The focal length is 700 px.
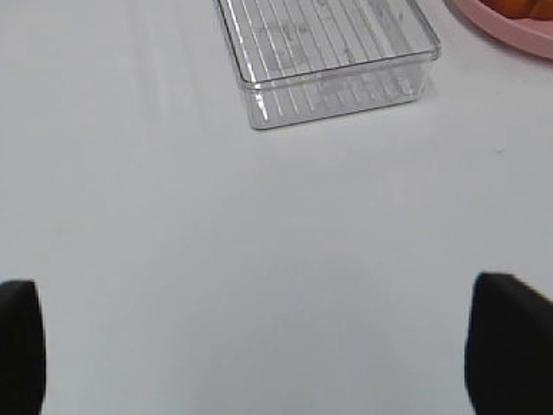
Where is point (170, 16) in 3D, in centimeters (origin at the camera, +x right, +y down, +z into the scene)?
(-8.3, -15.0, 54.2)

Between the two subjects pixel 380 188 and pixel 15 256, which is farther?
pixel 380 188

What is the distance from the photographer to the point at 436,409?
0.36m

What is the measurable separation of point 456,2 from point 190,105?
0.22 metres

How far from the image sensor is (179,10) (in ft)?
1.79

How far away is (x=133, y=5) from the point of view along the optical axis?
55.0 centimetres

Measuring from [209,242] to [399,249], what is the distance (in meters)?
0.11

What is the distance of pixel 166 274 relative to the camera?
408mm

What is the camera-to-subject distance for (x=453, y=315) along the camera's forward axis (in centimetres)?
39.4

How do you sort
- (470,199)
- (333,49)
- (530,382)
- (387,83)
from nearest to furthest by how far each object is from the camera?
(530,382), (470,199), (387,83), (333,49)

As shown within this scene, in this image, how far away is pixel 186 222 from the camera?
16.88 inches

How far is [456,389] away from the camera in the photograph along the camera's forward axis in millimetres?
370

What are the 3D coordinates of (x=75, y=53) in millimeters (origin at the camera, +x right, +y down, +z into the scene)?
(-151, -115, 516)

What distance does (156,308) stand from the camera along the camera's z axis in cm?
39.5

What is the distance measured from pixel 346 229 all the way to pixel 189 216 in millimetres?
95

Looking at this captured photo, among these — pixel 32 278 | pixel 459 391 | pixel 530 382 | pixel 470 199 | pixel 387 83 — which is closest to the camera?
pixel 530 382

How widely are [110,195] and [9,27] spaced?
0.624ft

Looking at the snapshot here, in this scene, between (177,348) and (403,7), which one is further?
(403,7)

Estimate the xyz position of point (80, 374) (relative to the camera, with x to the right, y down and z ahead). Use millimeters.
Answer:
(-101, 86, 373)

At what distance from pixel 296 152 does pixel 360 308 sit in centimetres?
11.7

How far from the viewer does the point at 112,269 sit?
16.11 inches

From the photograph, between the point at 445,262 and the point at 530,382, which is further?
the point at 445,262

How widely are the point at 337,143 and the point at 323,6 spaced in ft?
0.47
